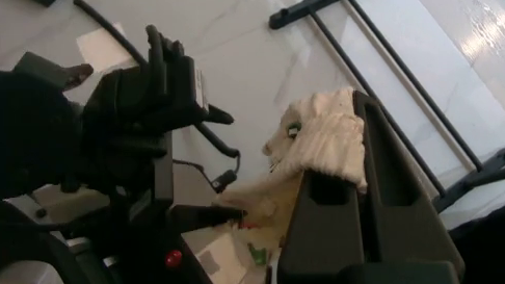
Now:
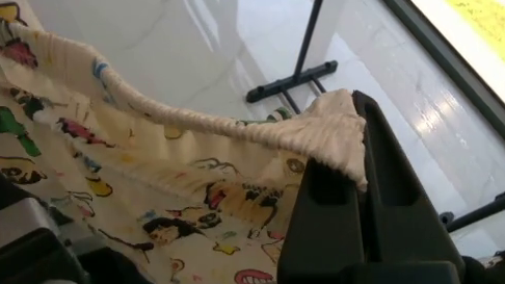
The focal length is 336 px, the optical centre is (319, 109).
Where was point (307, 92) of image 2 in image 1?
[340, 12]
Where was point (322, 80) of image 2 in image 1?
out of view
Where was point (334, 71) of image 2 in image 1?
out of view
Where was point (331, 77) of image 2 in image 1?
out of view
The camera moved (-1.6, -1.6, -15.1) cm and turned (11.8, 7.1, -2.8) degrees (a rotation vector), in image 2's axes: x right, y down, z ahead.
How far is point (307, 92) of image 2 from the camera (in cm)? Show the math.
Match in image 1: (340, 12)
Lens distortion: small
Without the rotation = (340, 12) rotated by (-11.8, -7.1, 2.8) degrees = (301, 84)
Shift in y = 84 - 92 = -8 px, too small to triangulate
Estimated depth ~ 112.3 cm
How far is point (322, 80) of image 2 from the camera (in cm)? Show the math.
Match in image 1: out of view, so can't triangulate
Estimated depth ~ 115.2 cm
